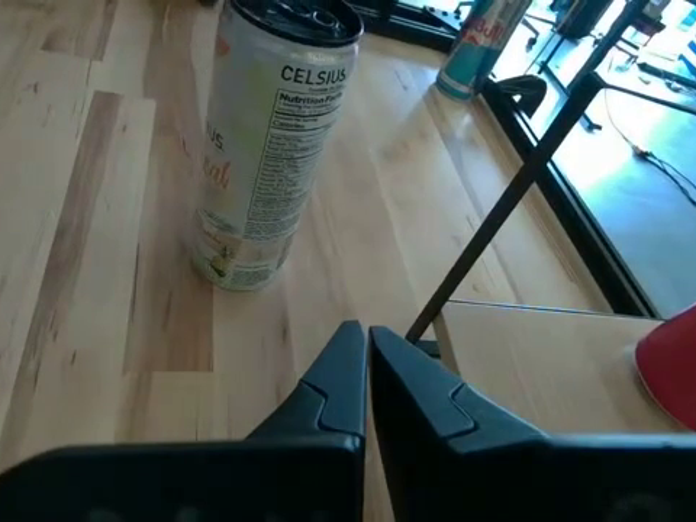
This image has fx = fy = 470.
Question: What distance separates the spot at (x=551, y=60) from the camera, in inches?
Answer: 131.9 in

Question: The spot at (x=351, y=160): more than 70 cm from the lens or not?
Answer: no

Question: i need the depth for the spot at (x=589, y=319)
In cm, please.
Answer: 30.0 cm

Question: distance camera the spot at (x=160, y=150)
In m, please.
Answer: 0.330 m

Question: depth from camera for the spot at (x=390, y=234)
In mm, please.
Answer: 357 mm

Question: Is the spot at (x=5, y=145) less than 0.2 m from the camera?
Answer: no

